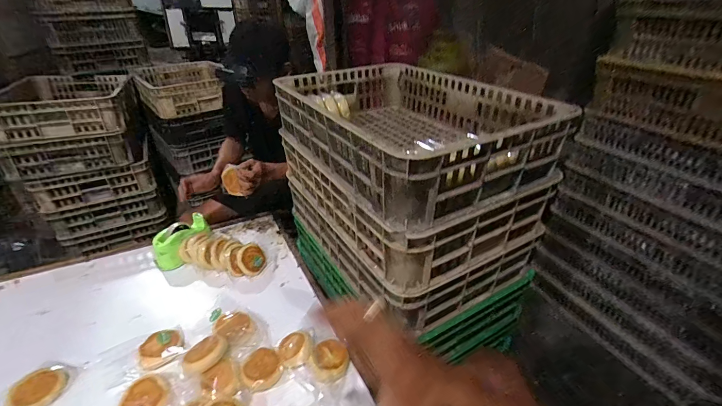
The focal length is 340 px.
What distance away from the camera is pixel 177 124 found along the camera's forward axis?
146.6cm

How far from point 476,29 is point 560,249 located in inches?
36.50

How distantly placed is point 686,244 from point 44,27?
8.194 feet

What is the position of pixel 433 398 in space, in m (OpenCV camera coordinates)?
(0.074, 0.198, 0.344)

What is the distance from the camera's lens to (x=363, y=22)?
203.4 centimetres

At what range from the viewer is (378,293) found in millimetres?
660

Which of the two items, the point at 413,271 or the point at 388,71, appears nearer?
the point at 413,271

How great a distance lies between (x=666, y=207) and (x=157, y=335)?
1275 millimetres

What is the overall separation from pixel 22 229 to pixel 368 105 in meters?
1.601

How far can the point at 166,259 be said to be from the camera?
1056 millimetres

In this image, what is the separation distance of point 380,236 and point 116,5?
1873 mm

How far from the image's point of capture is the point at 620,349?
1026mm

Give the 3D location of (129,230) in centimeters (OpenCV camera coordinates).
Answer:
(-94.5, 11.2, 138.2)

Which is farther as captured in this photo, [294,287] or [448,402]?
[294,287]

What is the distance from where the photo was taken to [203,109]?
147.2 cm

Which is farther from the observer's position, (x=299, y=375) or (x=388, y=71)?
(x=388, y=71)

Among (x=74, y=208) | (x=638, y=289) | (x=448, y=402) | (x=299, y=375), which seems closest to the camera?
(x=448, y=402)

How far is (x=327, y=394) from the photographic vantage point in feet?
2.361

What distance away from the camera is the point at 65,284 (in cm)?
100.9

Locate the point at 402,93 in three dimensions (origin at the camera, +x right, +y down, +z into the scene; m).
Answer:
(0.126, -0.330, 1.022)

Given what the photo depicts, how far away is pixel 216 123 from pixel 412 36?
3.315ft

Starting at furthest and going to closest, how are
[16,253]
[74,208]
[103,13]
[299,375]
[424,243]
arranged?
[103,13] → [16,253] → [74,208] → [299,375] → [424,243]

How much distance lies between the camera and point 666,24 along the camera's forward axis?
362 millimetres
